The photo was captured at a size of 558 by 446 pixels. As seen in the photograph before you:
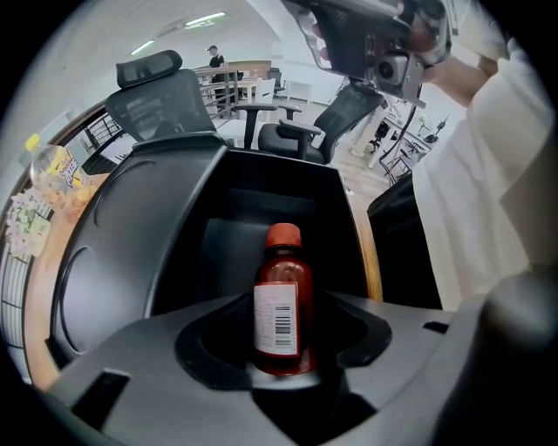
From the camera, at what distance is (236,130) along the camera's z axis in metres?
0.984

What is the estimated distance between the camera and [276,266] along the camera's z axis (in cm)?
8.7

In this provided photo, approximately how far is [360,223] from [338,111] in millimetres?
940

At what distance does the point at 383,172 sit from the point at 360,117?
142.4 cm

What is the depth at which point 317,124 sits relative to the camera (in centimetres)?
85.8

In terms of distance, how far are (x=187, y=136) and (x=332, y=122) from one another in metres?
0.966

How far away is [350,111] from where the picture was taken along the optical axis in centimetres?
58.0

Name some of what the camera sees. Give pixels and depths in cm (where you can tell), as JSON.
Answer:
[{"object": "open black box", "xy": [288, 187], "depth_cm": 15.1}, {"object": "lid", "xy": [114, 262]}, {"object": "small bottle", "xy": [281, 300], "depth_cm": 7.7}]

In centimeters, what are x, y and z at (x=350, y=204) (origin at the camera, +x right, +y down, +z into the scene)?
(10.6, -3.1, 18.3)

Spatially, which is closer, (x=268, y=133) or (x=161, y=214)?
(x=161, y=214)

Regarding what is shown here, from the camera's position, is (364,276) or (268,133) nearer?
(364,276)

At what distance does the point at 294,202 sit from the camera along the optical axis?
0.531ft

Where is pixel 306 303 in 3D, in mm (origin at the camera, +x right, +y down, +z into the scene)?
(18, 54, 80)

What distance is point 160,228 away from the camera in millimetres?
65

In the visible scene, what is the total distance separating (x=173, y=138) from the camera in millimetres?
96

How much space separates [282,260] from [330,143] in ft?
2.984

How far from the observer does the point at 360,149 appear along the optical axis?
1.570m

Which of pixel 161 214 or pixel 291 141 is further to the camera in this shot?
pixel 291 141
